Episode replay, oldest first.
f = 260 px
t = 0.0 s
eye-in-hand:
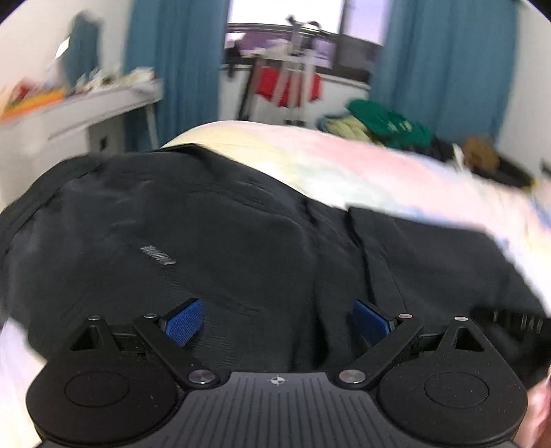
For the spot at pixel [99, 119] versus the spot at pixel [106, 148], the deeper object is the spot at pixel [106, 148].
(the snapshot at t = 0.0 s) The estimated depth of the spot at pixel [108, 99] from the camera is 3 feet.
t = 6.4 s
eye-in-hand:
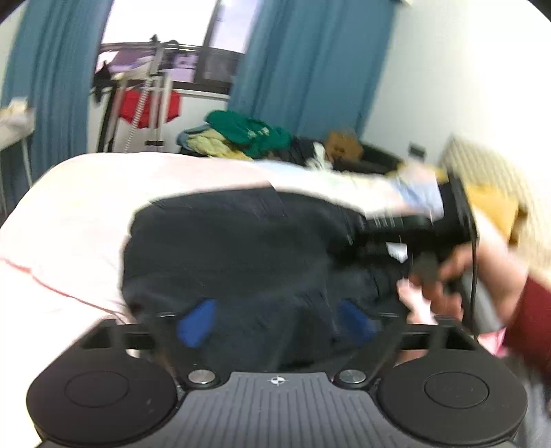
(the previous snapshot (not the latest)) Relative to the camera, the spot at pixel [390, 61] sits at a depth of 4 feet.
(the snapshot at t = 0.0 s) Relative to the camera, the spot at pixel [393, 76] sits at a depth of 5 feet.
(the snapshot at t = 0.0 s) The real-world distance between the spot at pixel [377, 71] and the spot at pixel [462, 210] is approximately 5 feet.
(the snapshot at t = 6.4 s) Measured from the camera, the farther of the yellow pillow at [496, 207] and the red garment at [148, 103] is the red garment.
